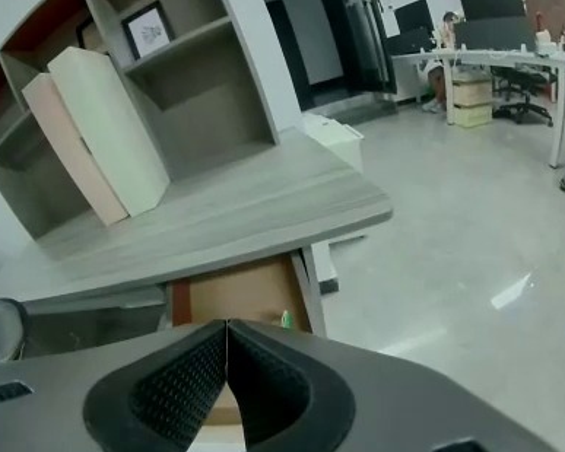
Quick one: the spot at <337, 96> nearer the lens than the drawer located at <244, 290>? no
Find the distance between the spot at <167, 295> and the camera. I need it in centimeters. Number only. 29
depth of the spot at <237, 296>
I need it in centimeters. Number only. 34
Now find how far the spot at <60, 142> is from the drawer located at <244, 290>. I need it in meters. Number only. 0.44
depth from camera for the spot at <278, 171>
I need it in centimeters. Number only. 35
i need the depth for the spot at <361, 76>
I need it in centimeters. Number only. 273
